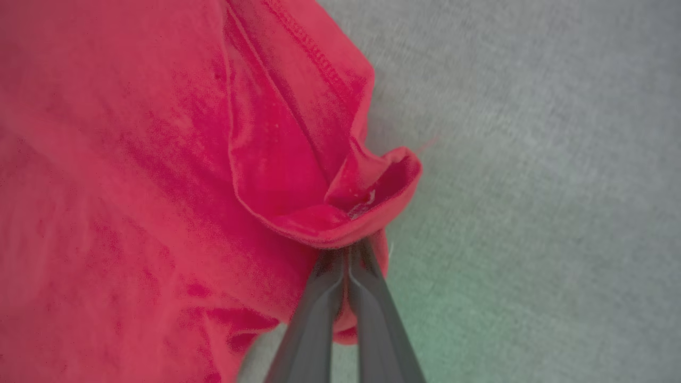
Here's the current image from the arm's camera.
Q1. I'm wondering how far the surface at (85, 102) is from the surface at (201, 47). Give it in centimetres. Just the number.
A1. 6.0

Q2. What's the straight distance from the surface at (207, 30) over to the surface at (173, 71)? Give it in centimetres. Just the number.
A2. 2.3

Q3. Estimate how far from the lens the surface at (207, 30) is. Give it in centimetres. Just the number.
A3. 11.2

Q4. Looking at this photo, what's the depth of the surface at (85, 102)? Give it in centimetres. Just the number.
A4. 11.5

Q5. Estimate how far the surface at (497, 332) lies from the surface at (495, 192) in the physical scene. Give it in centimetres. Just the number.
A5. 5.9

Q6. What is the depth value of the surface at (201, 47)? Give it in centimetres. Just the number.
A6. 11.2

